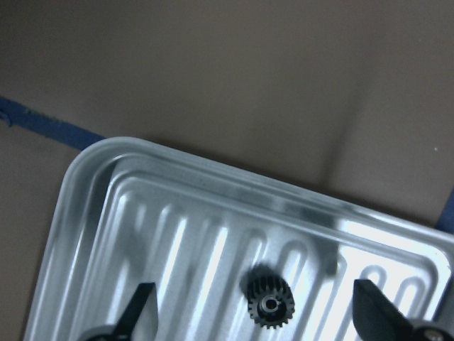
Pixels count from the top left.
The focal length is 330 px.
Could a parallel gripper set to 4 cm close around the bearing gear at (270,298)?
Options: No | Yes
Yes
Distance, the bearing gear at (270,298) to the ribbed silver tray at (149,212)?
Options: 23.8 cm | 12.7 cm | 6.8 cm | 44.7 cm
6.8 cm
Report the depth value at the ribbed silver tray at (149,212).
Options: 25.6 cm | 15.5 cm
15.5 cm
